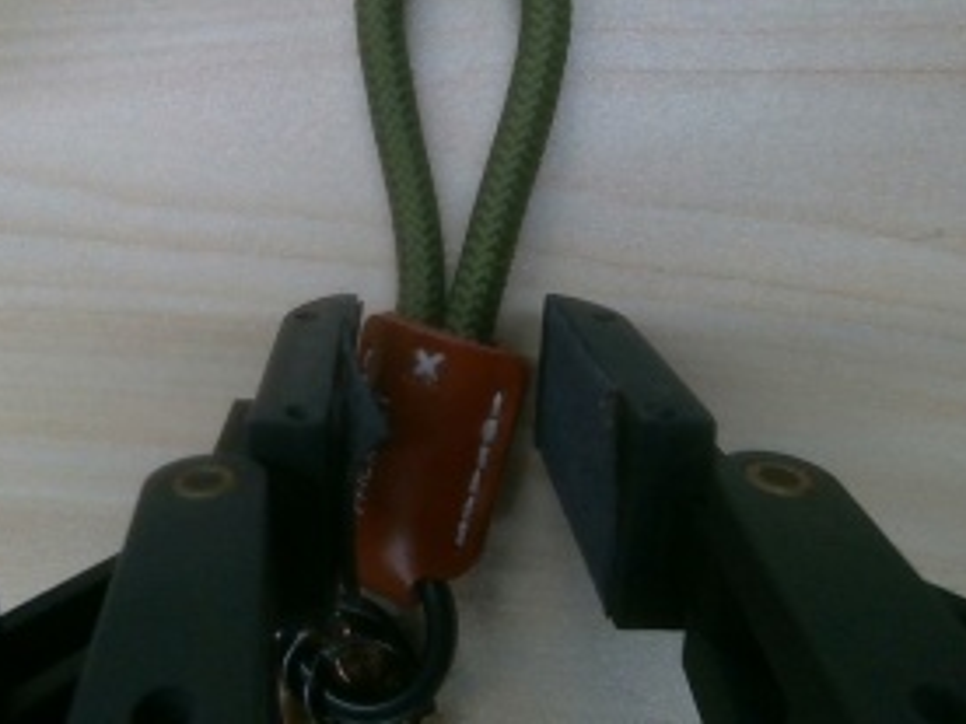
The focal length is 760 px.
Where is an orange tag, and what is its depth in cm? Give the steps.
Position in the image: (446, 382)
Endpoints: (382, 595), (449, 338)
Apparent size = √((449 - 382)² + (595 - 338)²) = 266 px
Actual size ≈ 3.2 cm
Depth = focal length × actual size / apparent size = 760 × 3.2 / 266 = 9.1 cm
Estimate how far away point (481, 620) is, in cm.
12.1
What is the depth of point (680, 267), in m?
0.111
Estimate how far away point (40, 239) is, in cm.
12.5
